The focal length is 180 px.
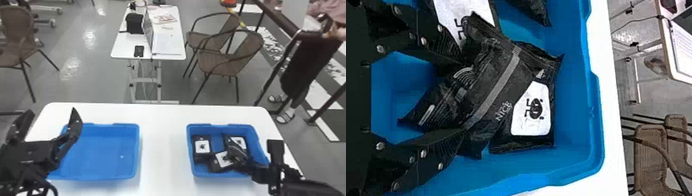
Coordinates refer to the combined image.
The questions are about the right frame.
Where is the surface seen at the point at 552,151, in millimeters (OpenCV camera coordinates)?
(44, 70, 241)

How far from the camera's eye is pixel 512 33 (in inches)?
10.21

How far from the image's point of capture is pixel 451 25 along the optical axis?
0.200 metres

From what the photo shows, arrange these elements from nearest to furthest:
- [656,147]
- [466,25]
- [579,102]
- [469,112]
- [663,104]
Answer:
1. [469,112]
2. [466,25]
3. [579,102]
4. [656,147]
5. [663,104]

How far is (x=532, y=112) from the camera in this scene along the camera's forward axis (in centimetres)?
24.2

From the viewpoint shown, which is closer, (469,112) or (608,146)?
(469,112)

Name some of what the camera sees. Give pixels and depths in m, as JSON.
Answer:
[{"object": "crumpled black pouch", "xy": [500, 86], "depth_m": 0.184}]

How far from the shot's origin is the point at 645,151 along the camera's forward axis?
3.489 feet

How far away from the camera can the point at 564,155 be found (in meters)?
0.223

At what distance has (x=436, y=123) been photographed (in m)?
0.174

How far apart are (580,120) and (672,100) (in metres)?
3.002

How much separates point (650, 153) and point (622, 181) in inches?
38.60

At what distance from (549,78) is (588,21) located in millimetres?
184

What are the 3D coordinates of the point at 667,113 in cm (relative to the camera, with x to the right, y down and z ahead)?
(191.6, 20.1, 227.9)

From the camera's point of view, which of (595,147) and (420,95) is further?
(595,147)

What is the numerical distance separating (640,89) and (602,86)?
6.480ft

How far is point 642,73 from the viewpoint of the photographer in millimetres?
1991

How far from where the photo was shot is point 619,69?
1.818 meters
